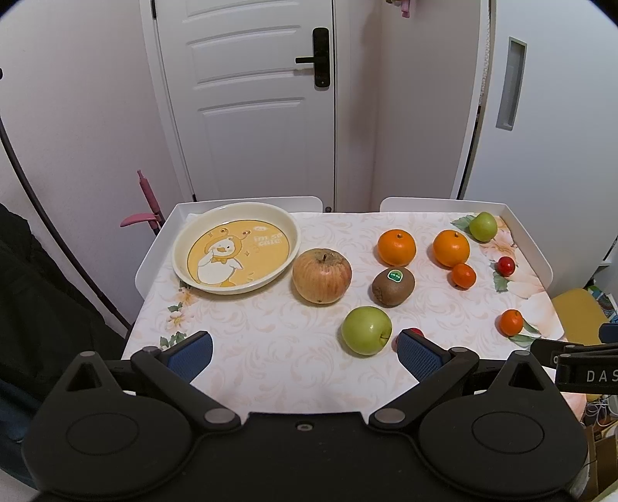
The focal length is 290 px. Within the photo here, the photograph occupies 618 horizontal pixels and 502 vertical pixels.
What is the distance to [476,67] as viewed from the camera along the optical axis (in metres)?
0.350

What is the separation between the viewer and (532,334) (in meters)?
0.310

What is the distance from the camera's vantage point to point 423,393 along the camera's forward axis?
69 millimetres

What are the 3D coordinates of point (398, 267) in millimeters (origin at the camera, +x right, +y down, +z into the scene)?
(124, -1, 373)

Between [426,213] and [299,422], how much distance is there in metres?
0.510

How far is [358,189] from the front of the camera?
4.715 feet

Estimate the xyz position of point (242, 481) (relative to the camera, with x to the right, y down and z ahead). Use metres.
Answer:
(-0.012, 0.039, 0.041)

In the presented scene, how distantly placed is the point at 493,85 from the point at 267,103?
98.7cm

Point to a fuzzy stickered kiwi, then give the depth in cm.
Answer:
[393,287], 34.6 cm

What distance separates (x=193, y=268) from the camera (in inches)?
16.38

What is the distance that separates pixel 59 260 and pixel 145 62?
0.928 meters

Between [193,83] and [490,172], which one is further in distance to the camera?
[193,83]

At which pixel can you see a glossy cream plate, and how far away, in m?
(182, 266), 0.404 m

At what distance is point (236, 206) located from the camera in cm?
48.5

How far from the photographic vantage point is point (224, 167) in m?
1.342

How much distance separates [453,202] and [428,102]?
31.5 centimetres

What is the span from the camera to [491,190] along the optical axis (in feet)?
1.757

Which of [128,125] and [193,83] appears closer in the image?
[128,125]

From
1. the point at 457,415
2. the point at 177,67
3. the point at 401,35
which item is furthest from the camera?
the point at 177,67

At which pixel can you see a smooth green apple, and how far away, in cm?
[366, 330], 29.6 cm

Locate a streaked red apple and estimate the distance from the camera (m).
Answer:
[321, 275], 0.331 m
